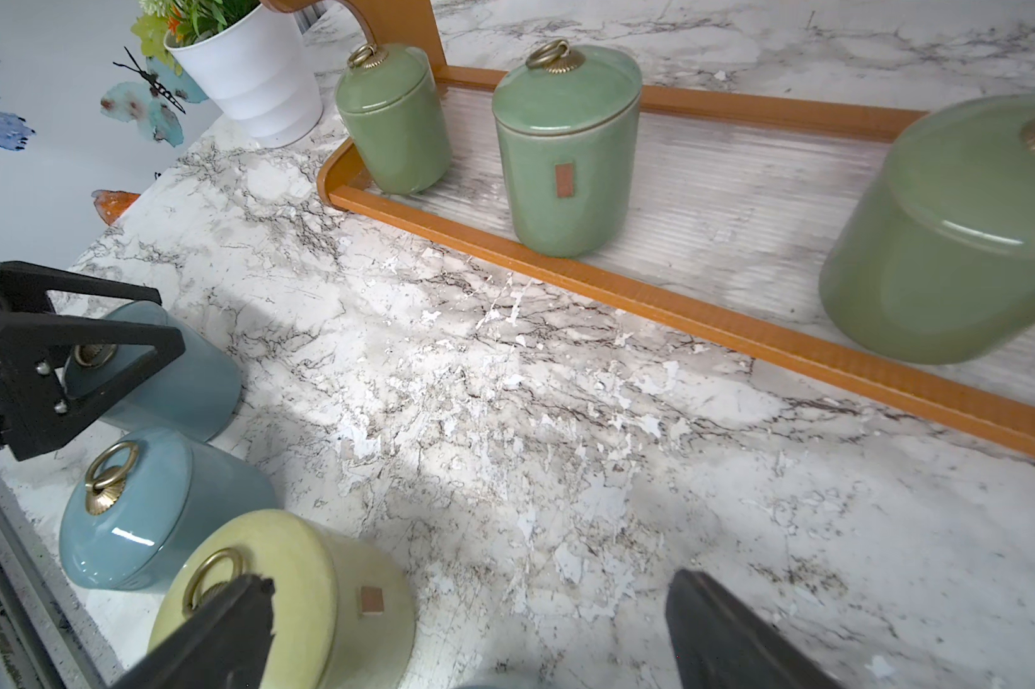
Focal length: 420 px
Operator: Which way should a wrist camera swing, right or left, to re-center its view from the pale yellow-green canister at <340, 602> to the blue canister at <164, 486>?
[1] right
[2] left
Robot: 2
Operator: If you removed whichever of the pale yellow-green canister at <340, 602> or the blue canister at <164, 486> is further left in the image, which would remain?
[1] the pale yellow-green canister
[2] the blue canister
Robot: 1
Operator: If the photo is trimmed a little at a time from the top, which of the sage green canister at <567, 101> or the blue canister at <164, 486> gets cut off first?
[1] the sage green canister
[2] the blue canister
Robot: 1
